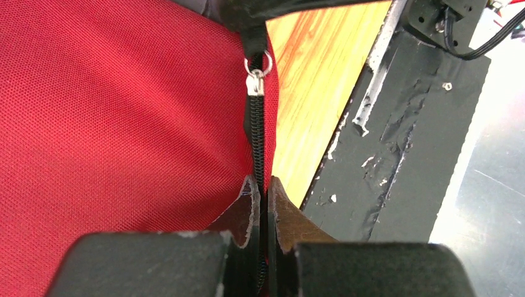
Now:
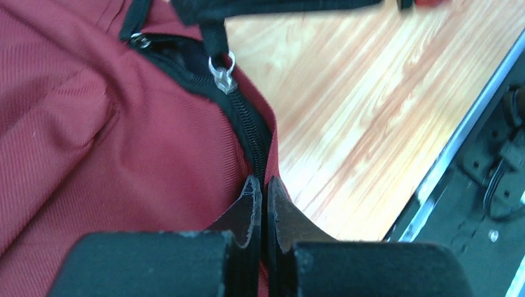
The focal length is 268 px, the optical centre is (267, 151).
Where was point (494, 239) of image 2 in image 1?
[448, 88]
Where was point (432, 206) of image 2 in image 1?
[385, 71]
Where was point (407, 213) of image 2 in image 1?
[362, 82]
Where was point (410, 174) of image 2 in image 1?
[358, 45]
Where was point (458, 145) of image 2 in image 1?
[402, 6]
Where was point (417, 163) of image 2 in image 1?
[363, 32]
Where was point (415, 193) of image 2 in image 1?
[367, 62]
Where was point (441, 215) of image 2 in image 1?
[395, 79]
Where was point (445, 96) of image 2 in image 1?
out of view
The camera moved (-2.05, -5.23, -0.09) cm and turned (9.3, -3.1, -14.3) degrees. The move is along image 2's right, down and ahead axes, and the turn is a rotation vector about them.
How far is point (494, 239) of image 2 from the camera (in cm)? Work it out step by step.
Match in image 1: (448, 88)
Lens distortion: small
With the camera's turn undone = (448, 88) rotated by (-9.3, 3.1, 14.3) degrees = (473, 180)
Disparity in y = 180 − 239 = -59 px
Pixels from centre = 180 − 151 = 29 px
Depth = (focal length × move down − pixels from centre × move ahead) / disparity = (268 × (-5.23) − 29 × (-0.09)) / (-59) = (-1401.64 − (-2.61)) / (-59) = -1399.03 / (-59) = 23.7 cm
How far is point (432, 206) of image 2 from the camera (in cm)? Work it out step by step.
Match in image 1: (385, 71)
Lens distortion: small
With the camera's turn undone = (385, 71) rotated by (-9.3, 3.1, 14.3) degrees = (410, 148)
Disparity in y = 148 − 206 = -58 px
Pixels from centre = 148 − 151 = -3 px
Depth = (focal length × move down − pixels from centre × move ahead) / disparity = (268 × (-5.23) − (-3) × (-0.09)) / (-58) = (-1401.64 − 0.27) / (-58) = -1401.91 / (-58) = 24.2 cm
